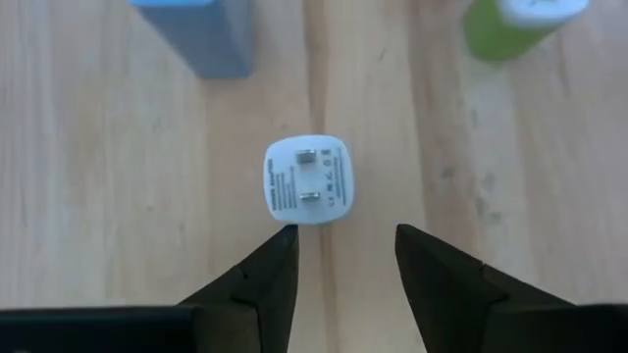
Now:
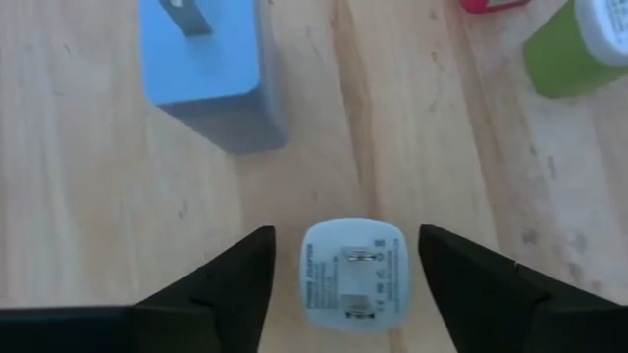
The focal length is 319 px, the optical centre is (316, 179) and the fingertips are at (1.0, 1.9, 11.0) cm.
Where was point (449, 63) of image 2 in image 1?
[400, 20]
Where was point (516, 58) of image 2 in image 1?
[457, 24]
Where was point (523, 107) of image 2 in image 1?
[458, 66]
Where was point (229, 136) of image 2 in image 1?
[198, 53]
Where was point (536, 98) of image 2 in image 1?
[469, 59]
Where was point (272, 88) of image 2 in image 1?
[235, 14]
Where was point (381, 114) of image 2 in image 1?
[335, 59]
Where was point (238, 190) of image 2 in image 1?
[206, 112]
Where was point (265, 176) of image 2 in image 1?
[230, 103]
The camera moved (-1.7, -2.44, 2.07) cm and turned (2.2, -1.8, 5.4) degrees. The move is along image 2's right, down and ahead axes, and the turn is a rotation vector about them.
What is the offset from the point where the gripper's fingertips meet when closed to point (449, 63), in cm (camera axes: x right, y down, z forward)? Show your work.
Match in image 1: (400, 20)
Lens distortion: small
Without the rotation = (400, 20) rotated by (-2.2, 1.8, -5.4) degrees = (394, 26)
Shift in x = 394 - 449 = -55 px
Pixels from centre = 394 - 316 = 78 px
Depth = (focal length × move right - pixels from centre × move ahead) / shift = (319 × (-1.7) - 78 × 2.07) / (-55) = (-542.3 - 161.46) / (-55) = -703.76 / (-55) = 12.8 cm
Right of the camera = (x - centre x) × depth / focal length = (449 - 316) × 12.8 / 319 = 5.3 cm
Down from the camera = (y - centre y) × depth / focal length = (63 - 179) × 12.8 / 319 = -4.7 cm
From the fingertips = (right, down, depth) - fingertips = (5.3, -4.7, 12.8) - (1.0, 1.9, 11.0) = (4.3, -6.6, 1.8) cm
If I closed now, would that point be between the fingertips? no
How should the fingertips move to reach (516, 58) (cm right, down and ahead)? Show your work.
Match in image 1: (457, 24)
Lens distortion: small
Without the rotation = (457, 24) rotated by (-2.2, 1.8, -5.4) degrees = (452, 24)
Shift in x = 452 - 516 = -64 px
Pixels from centre = 452 - 316 = 136 px
Depth = (focal length × move right - pixels from centre × move ahead) / shift = (319 × (-1.7) - 136 × 2.07) / (-64) = (-542.3 - 281.52) / (-64) = -823.82 / (-64) = 12.9 cm
Right of the camera ≈ 8.2 cm
Down from the camera ≈ -5.0 cm
From the fingertips = (right, down, depth) - fingertips = (8.2, -5.0, 12.9) - (1.0, 1.9, 11.0) = (7.2, -6.9, 1.9) cm
If I closed now, would that point be between the fingertips? no
